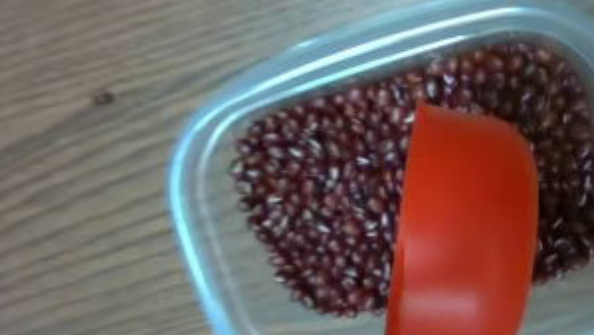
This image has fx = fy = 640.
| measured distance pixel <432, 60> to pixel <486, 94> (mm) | 22 |
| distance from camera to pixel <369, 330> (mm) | 289 |
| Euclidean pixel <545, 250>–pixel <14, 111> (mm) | 248 |
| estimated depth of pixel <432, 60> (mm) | 221 |
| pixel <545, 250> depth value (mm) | 226 |
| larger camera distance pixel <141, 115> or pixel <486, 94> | pixel <141, 115> |
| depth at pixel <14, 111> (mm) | 326 |
